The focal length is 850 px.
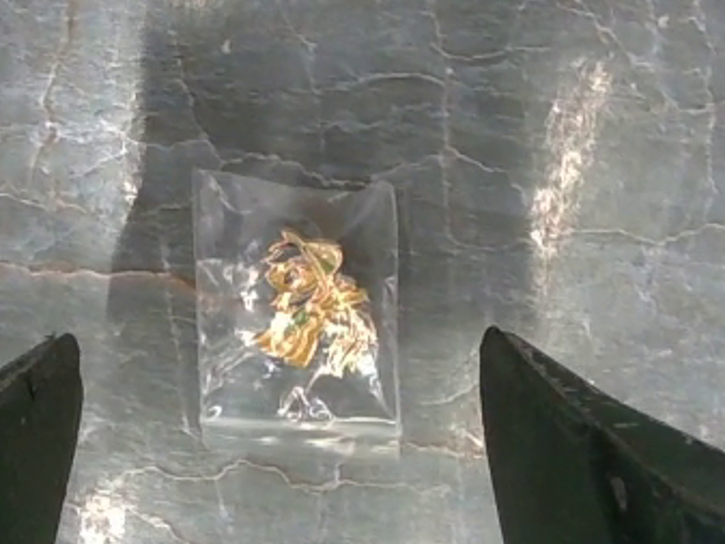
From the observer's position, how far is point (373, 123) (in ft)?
0.495

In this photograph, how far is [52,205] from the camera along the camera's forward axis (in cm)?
15.6

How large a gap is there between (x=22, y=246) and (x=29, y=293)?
0.40 inches

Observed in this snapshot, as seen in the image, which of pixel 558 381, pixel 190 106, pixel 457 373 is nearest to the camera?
pixel 558 381

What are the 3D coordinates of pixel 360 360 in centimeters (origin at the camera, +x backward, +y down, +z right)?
(-16.8, 1.7, -0.1)

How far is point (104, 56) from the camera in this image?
0.146 m

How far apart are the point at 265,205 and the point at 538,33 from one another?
0.186 feet

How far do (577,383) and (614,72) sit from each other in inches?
2.24

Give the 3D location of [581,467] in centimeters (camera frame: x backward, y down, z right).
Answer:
(-10.2, 2.3, 2.5)

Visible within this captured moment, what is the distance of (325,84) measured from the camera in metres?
0.148

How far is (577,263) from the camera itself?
16.1cm

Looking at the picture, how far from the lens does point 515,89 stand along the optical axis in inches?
5.87

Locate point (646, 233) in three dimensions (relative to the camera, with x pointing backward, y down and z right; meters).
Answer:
(-0.159, -0.007, 0.052)

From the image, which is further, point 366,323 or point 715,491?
point 366,323

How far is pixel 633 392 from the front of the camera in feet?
0.563

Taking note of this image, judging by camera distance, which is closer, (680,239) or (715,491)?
(715,491)

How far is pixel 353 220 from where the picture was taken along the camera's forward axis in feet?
0.517

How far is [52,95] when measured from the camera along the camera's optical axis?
0.148 metres

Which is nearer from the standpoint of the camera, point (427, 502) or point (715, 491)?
point (715, 491)

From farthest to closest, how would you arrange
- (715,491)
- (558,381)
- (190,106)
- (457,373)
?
(457,373)
(190,106)
(558,381)
(715,491)

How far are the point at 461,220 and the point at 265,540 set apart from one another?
8.4cm

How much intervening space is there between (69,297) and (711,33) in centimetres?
12.6

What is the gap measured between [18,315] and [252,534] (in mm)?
69
